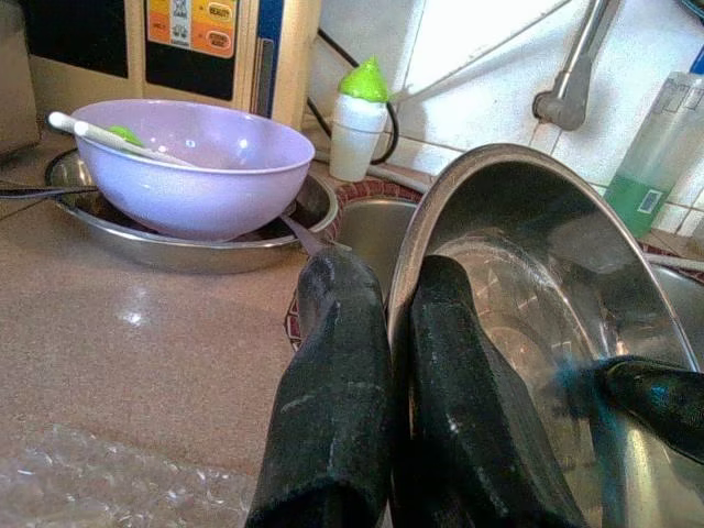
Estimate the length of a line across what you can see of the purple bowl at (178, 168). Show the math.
Physical size ≈ 11.7 cm
Endpoints: (80, 152), (299, 189)
Size in the image = sqrt((299 - 80)^2 + (189 - 152)^2) = 222 px
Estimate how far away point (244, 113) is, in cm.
33.4
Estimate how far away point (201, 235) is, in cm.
25.0
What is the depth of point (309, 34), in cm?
37.2
